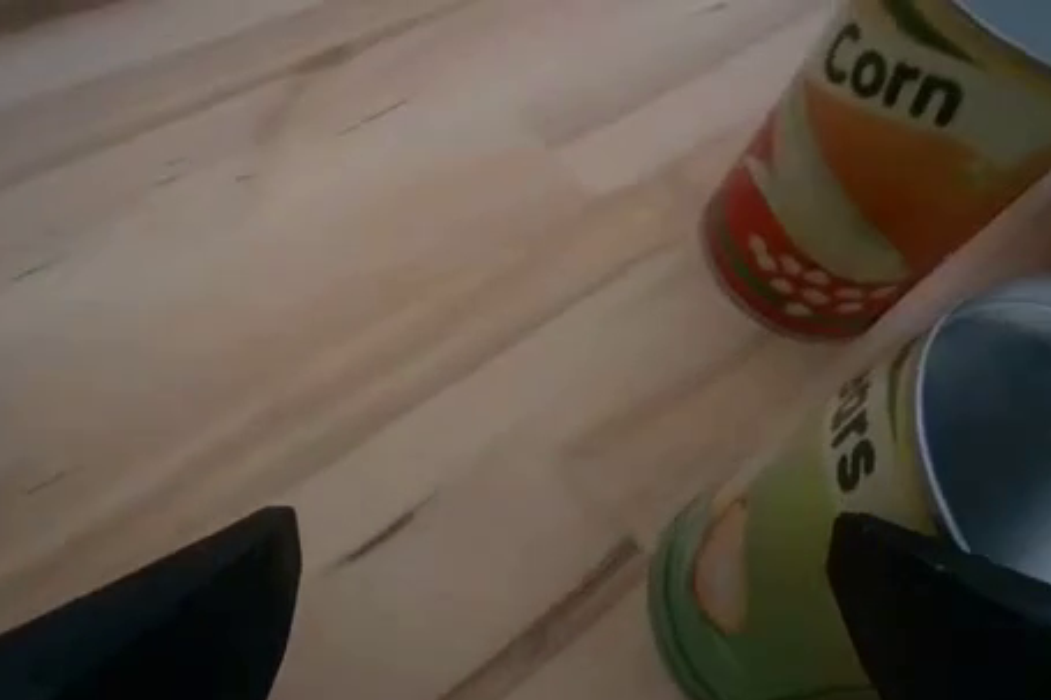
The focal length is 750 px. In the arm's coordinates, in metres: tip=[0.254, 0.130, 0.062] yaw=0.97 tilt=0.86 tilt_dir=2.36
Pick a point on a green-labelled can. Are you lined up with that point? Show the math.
Green-labelled can: pixel (781, 590)
Going straight down, the gripper lands at: (493, 653)
Error right in the picture ≈ 0.043 m
Error up in the picture ≈ 0.003 m
Picture right, in the arm's axes = (cos(yaw), sin(yaw)) = (cos(0.97), sin(0.97)) = (0.565, 0.825)
Picture up, in the arm's axes = (-sin(yaw), cos(yaw)) = (-0.825, 0.565)
Move = error right × picture right + error up × picture up = 0.043 × (0.565, 0.825) + 0.003 × (-0.825, 0.565) = (0.022, 0.037) m
Target = tip + move = (0.254, 0.130) + (0.022, 0.037) = (0.276, 0.167) m
Length of the move = √(0.022² + 0.037²) = 0.043 m
Lined up (within 0.02 m)? 0.043 ≥ 0.02, so no
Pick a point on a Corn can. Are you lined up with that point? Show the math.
Corn can: pixel (904, 139)
Going straight down, the gripper lands at: (493, 653)
Error right in the picture ≈ 0.079 m
Error up in the picture ≈ 0.102 m
Picture right, in the arm's axes = (cos(yaw), sin(yaw)) = (cos(0.97), sin(0.97)) = (0.565, 0.825)
Picture up, in the arm's axes = (-sin(yaw), cos(yaw)) = (-0.825, 0.565)
Move = error right × picture right + error up × picture up = 0.079 × (0.565, 0.825) + 0.102 × (-0.825, 0.565) = (-0.040, 0.123) m
Target = tip + move = (0.254, 0.130) + (-0.040, 0.123) = (0.214, 0.253) m
Length of the move = √((-0.040)² + 0.123²) = 0.129 m
Lined up (within 0.02 m)? 0.129 ≥ 0.02, so no
